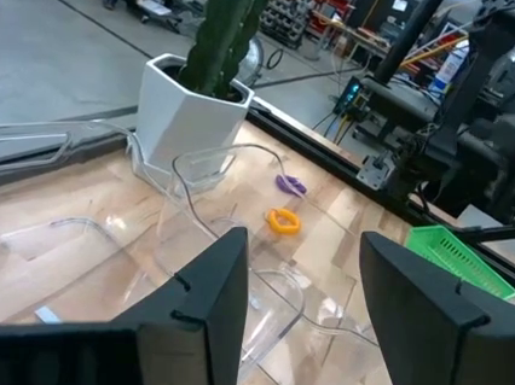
(1) What's the remaining forward stroke to the orange keychain at column 283, row 228? (Unit: cm)
Solution: 31.1 cm in the pointing direction.
